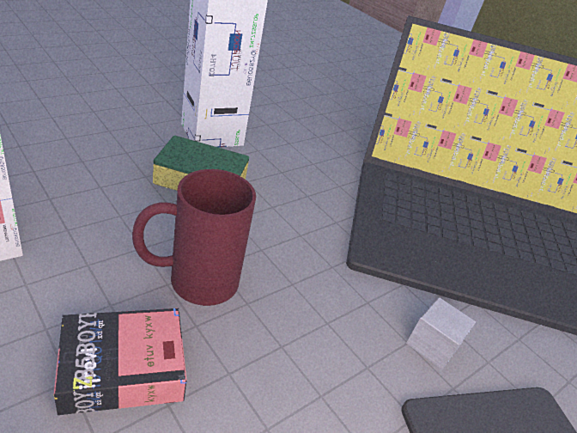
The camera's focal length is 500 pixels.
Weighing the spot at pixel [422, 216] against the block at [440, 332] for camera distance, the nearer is the block at [440, 332].
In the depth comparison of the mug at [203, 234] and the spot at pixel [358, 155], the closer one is the mug at [203, 234].
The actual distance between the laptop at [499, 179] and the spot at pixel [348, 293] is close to 32 cm.
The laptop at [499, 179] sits 70 cm from the camera.
